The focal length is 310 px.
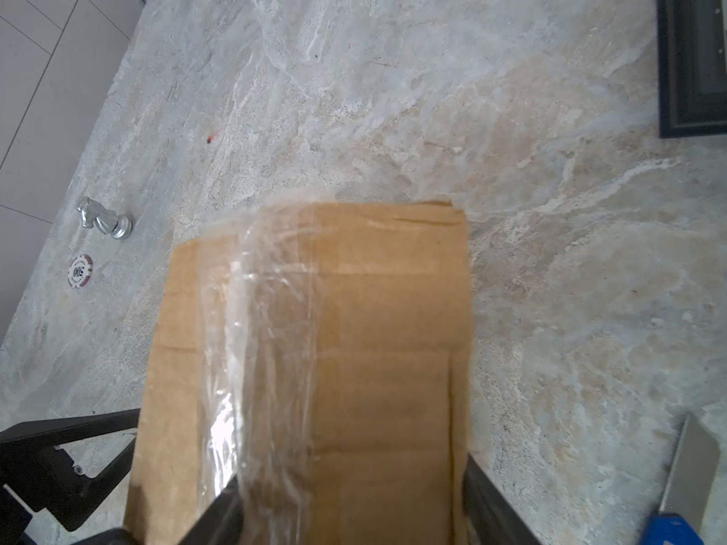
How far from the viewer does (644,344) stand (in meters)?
0.206

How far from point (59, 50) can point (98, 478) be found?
572 millimetres

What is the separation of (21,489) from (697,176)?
0.455 meters

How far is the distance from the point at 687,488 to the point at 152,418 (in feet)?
0.957

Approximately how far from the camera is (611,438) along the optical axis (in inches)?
7.78

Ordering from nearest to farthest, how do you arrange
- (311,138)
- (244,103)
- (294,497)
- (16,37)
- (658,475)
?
(294,497), (658,475), (311,138), (244,103), (16,37)

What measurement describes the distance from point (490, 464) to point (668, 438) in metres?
0.107

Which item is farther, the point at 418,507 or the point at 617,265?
the point at 617,265

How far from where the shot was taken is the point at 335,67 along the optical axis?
1.110ft

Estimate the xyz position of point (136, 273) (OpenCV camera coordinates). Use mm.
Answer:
(-268, 2, 352)

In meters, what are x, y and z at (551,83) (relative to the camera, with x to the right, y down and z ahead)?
(0.153, -0.143, 0.268)

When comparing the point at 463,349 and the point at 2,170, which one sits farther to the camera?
the point at 2,170

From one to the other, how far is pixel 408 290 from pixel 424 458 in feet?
0.131

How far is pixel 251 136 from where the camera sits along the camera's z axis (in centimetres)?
35.1

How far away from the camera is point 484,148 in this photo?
0.885 ft

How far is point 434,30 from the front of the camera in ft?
1.029

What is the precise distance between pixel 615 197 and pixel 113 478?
379 millimetres

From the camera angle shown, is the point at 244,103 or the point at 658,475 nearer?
the point at 658,475

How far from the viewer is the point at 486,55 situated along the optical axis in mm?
291

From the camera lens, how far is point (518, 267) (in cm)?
23.9

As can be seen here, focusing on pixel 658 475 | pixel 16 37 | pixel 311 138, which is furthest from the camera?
pixel 16 37

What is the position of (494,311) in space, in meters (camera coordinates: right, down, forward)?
(0.099, 0.029, 0.236)

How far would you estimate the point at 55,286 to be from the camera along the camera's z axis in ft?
1.279
